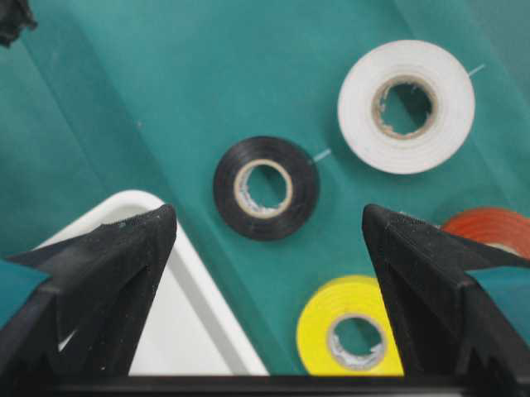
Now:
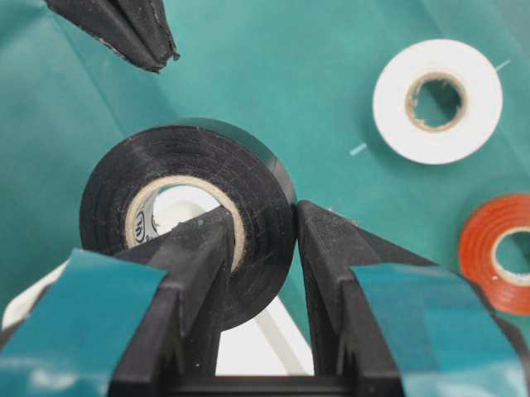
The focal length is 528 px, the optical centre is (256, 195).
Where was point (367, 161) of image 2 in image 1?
[331, 168]
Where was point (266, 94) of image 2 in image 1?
[225, 93]
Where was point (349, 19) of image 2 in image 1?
[316, 15]
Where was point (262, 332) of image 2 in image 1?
[216, 348]
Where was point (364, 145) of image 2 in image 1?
[329, 151]
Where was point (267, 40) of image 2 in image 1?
[227, 34]
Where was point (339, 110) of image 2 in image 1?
[303, 112]
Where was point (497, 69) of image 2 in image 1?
[470, 74]
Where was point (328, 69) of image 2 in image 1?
[292, 68]
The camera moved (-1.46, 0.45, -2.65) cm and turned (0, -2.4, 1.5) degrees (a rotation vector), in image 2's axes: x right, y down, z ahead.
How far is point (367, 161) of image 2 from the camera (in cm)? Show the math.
Same point in image 1: (331, 168)
Lens distortion: small
Without the rotation = (331, 168) rotated by (0, 2.4, -1.5) degrees = (353, 166)
Shift in x = 353 - 367 = -14 px
Pixels from centre = 353 - 256 = 97 px
Depth = (focal length * move right - pixels from centre * move ahead) / shift = (528 * (-1.46) - 97 * (-2.65)) / (-14) = (-770.88 - (-257.05)) / (-14) = -513.83 / (-14) = 36.7 cm
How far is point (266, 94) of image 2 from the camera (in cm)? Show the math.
Same point in image 1: (225, 93)
Lens distortion: small
Without the rotation = (225, 93) rotated by (0, 2.4, -1.5) degrees = (244, 94)
Shift in x = 244 - 266 = -22 px
Pixels from centre = 244 - 256 = -12 px
Depth = (focal length * move right - pixels from centre * move ahead) / shift = (528 * (-1.46) - (-12) * (-2.65)) / (-22) = (-770.88 - 31.8) / (-22) = -802.68 / (-22) = 36.5 cm
